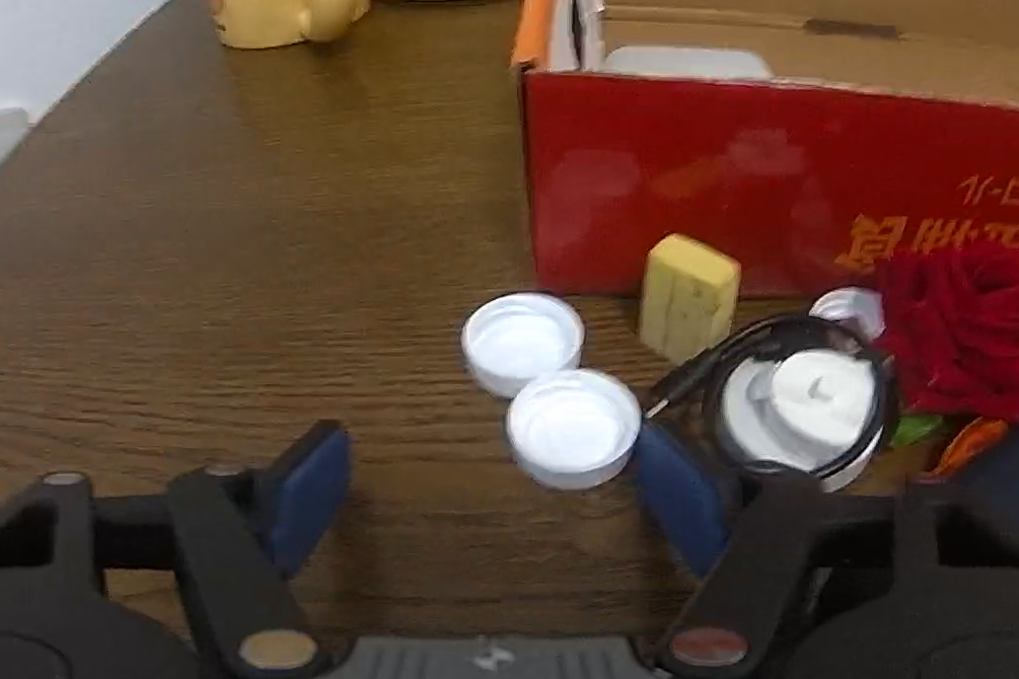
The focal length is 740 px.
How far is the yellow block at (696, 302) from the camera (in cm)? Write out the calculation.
Actual span ≈ 2.5 cm
Opposite edges: (640, 293), (736, 309)
Apparent span = √((736 − 640)² + (309 − 293)²) = 97 px
Distance = focal length × actual span / apparent span = 740 × 2.5 / 97 = 19.1 cm
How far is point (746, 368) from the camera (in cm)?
16.8
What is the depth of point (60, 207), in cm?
27.5
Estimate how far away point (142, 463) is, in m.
0.17
